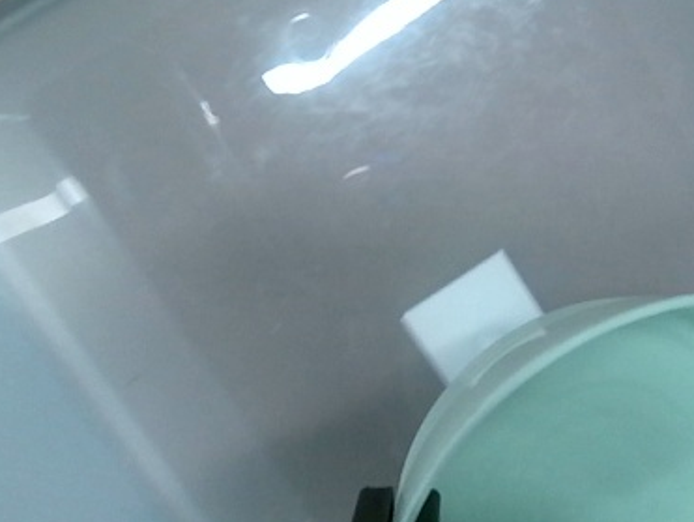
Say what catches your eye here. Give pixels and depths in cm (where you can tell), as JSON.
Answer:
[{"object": "clear bin floor", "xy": [401, 174]}, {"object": "small white label", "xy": [466, 305], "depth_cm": 20.9}]

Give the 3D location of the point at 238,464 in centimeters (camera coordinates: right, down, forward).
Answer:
(-3.2, 6.1, 22.4)

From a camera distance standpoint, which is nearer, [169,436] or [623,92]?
[623,92]

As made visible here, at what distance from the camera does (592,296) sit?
205 mm

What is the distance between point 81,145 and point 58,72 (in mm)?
20

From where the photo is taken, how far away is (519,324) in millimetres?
208

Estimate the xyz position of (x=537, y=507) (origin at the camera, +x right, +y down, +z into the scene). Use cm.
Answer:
(4.8, 6.2, 17.8)

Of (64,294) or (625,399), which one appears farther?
(64,294)

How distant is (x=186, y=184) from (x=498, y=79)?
0.09 m

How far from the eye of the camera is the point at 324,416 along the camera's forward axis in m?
0.22

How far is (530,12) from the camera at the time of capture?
0.19 m

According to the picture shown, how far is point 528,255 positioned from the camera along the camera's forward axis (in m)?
0.20

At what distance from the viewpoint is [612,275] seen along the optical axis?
0.669ft

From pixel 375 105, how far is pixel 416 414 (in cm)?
9.1

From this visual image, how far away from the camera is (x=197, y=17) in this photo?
20.0 centimetres

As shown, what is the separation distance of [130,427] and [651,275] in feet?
0.53

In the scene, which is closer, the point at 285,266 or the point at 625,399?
the point at 625,399

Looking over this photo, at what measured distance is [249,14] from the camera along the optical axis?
0.20 meters
